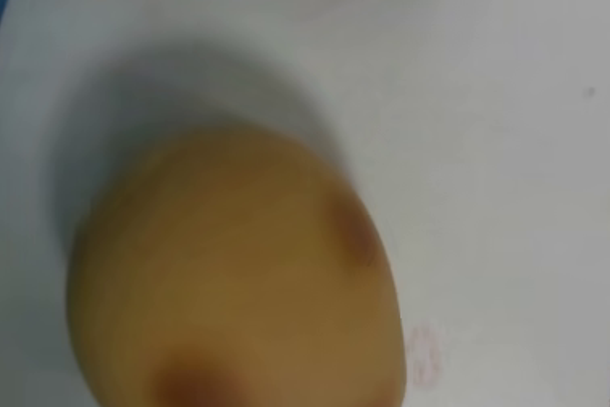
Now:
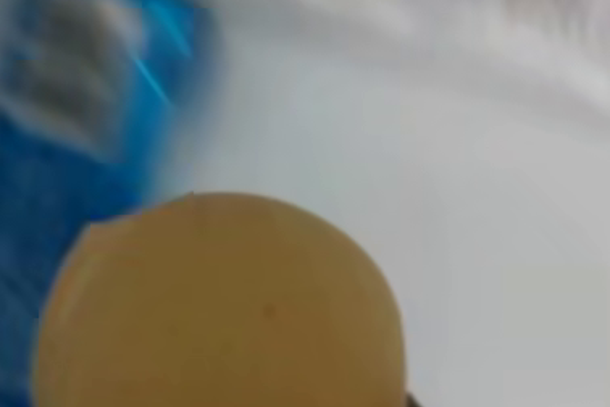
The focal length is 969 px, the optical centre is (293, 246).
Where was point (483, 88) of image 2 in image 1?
out of view
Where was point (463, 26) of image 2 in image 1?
out of view
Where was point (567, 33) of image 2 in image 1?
out of view
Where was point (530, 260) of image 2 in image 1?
[514, 2]
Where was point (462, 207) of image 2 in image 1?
out of view
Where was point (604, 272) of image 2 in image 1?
out of view
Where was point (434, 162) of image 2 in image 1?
out of view
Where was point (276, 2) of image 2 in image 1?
out of view
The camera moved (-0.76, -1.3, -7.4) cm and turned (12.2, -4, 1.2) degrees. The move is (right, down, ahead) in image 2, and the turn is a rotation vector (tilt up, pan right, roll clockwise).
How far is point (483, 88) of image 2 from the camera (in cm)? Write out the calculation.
Match in image 1: out of view, so can't triangulate
Depth ~ 28.8 cm
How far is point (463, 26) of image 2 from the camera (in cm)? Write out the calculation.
Match in image 1: out of view, so can't triangulate
Depth ~ 26.0 cm
